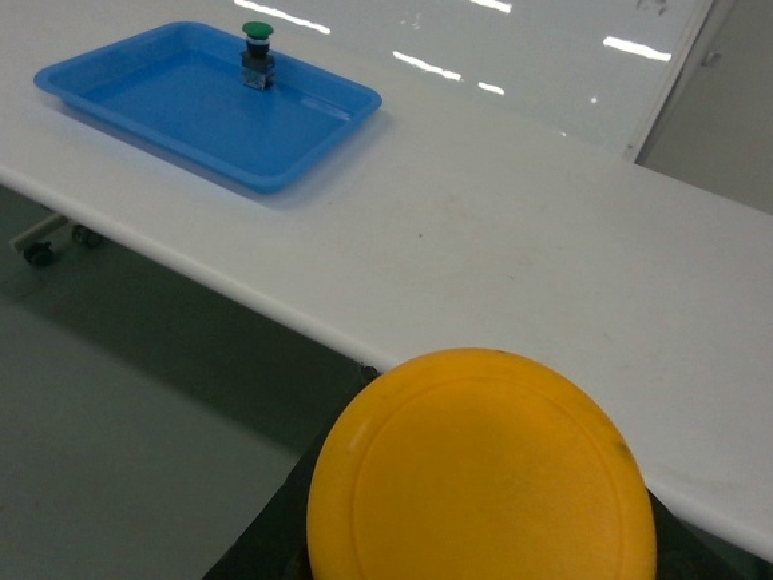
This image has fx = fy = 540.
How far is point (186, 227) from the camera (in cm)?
50.1
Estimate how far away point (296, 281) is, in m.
0.480
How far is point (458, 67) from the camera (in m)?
0.781
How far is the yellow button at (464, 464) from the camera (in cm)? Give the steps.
Real size ≈ 4.0 cm
Edge pixels: (316, 464), (635, 464)
Apparent size = 635 − 316 = 319 px
Depth = focal length × real size / apparent size = 540 × 4.0 / 319 = 6.8 cm
